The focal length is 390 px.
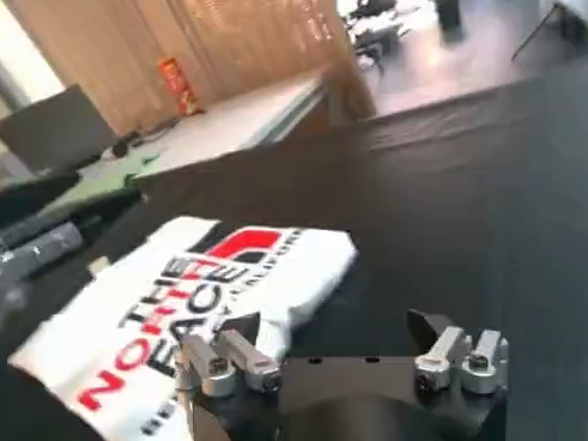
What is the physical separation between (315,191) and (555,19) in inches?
146.72

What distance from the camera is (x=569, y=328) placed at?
0.20 meters

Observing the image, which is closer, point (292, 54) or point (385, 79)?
point (292, 54)

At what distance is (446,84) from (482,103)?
3075 mm

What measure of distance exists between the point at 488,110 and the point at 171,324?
0.42 m

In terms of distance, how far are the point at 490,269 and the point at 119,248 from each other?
1.790 feet

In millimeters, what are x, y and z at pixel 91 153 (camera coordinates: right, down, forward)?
(-771, -254, 1532)

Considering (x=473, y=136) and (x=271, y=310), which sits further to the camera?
(x=473, y=136)

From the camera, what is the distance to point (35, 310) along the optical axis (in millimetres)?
551

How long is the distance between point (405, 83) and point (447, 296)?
3805mm

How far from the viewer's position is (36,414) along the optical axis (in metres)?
0.35

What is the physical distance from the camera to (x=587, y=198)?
0.27 metres

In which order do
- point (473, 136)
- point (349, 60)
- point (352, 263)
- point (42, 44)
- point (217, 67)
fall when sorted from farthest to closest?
point (42, 44) → point (217, 67) → point (349, 60) → point (473, 136) → point (352, 263)

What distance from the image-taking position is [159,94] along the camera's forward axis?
1.73m

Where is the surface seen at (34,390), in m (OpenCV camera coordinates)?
(-0.250, 0.163, 0.385)

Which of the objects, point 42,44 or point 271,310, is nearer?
point 271,310

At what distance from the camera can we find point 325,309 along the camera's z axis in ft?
0.98

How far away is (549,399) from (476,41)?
4487 mm

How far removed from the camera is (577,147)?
322 millimetres

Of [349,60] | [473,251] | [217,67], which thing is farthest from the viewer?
[217,67]

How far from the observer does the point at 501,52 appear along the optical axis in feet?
10.76

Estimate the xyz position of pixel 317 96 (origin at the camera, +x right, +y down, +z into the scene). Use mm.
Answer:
(70, -352, 1111)

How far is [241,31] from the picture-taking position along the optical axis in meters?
1.38
